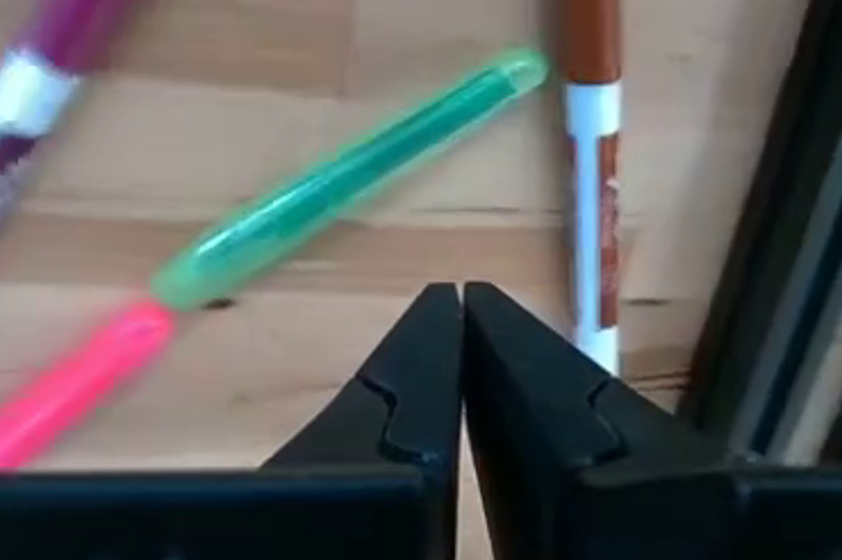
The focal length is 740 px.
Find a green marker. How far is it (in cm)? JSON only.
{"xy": [274, 226], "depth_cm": 14.9}
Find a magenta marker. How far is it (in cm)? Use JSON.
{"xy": [55, 48], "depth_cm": 12.6}
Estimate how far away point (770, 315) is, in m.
0.176
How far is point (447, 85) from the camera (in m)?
0.155
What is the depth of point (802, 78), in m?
0.168
